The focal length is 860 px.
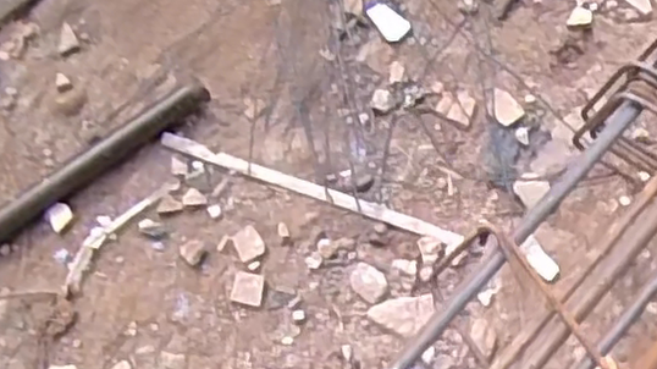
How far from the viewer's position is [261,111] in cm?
74.7

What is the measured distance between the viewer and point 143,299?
68.1cm

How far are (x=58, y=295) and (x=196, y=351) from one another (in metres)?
0.117

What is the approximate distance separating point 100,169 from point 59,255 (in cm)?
7.6

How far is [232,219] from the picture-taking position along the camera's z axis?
0.707 metres

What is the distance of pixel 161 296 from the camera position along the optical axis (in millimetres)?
683

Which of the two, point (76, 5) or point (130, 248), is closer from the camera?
point (130, 248)

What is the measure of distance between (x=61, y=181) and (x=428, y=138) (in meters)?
0.305

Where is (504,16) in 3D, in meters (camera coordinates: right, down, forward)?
(0.166, -0.158, 0.800)

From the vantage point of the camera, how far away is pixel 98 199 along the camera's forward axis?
71.0cm

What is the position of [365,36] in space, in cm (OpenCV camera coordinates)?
(3.4, -13.5, 77.9)

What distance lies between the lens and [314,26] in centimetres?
78.2

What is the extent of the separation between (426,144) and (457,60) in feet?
0.294

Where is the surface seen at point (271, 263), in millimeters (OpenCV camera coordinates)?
(-46, 63, 696)

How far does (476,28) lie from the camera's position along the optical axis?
0.788m

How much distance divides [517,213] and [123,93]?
1.154 feet

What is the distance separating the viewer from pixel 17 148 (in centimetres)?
73.0

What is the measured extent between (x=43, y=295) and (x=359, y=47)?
34.0 cm

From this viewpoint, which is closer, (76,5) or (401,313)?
(401,313)

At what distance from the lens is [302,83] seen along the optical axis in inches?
29.88

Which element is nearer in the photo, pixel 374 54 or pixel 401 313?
pixel 401 313
